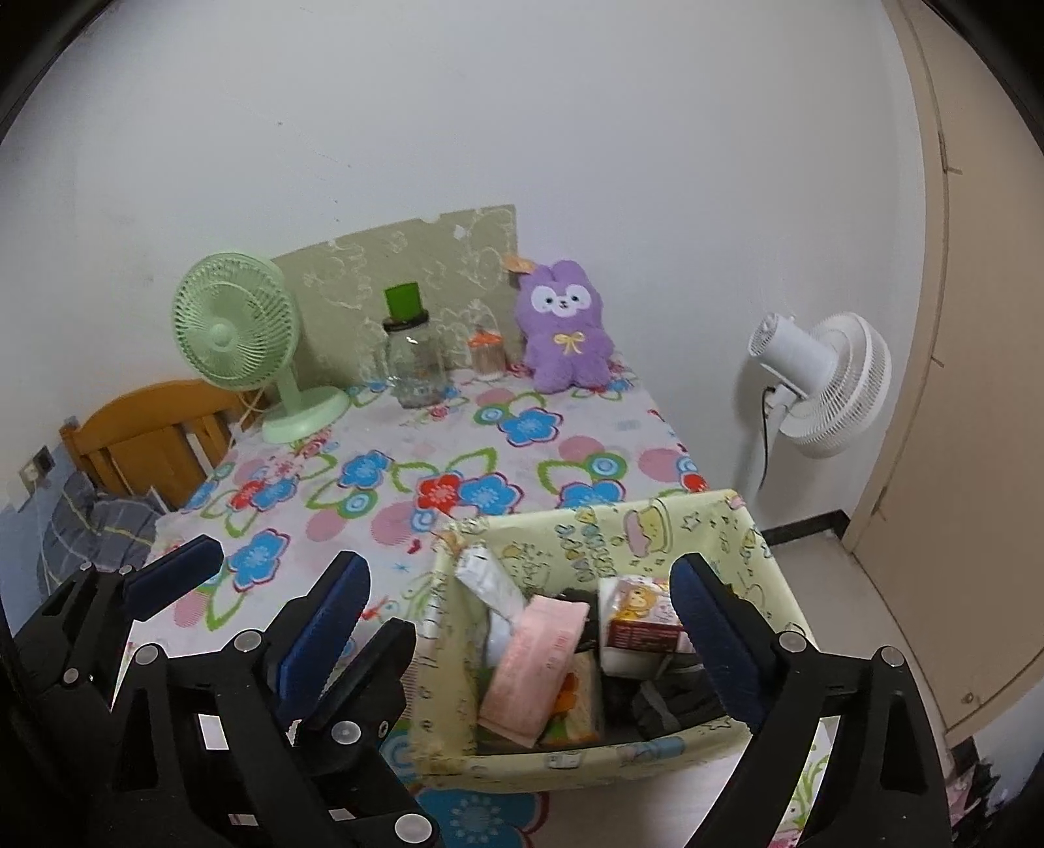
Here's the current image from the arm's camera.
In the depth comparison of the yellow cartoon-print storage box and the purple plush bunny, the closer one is the yellow cartoon-print storage box.
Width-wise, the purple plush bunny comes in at 11.9 centimetres.
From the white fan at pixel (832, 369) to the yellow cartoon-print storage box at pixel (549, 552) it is 63.1 centimetres.
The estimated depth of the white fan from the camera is 53.6 centimetres.
